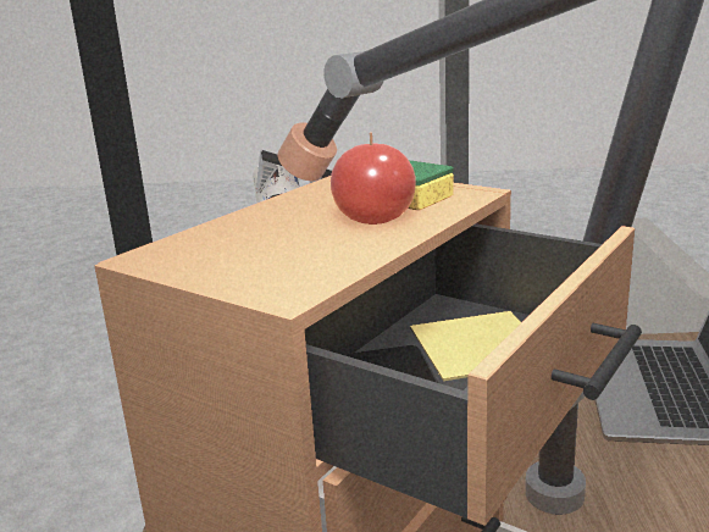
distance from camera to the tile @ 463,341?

approx. 641 millimetres

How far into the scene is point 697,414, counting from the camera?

approx. 1112 millimetres

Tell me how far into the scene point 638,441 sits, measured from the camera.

approx. 1073 millimetres

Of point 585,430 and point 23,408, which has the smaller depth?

point 585,430

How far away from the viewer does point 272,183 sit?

approx. 1197 millimetres

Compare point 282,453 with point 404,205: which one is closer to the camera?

point 282,453

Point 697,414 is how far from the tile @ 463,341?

approx. 671 millimetres

